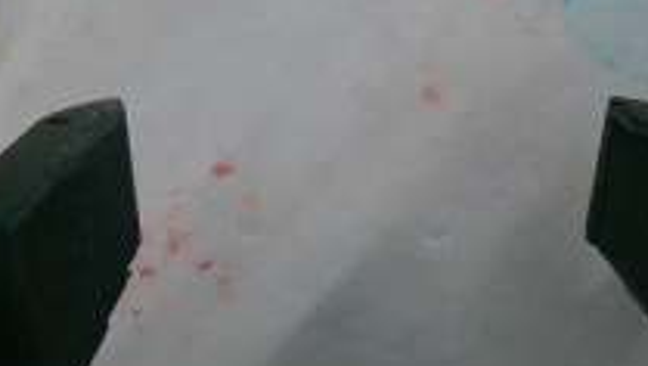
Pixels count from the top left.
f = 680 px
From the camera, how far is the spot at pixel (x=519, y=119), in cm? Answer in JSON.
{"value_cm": 12.8}
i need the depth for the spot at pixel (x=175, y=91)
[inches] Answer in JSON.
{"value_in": 6.2}
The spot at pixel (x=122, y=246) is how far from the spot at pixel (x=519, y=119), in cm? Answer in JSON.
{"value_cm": 7.5}
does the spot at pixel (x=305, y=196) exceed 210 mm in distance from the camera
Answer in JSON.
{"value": false}
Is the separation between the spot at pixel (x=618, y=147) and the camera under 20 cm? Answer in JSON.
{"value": true}
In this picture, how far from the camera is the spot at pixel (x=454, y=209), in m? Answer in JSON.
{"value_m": 0.124}
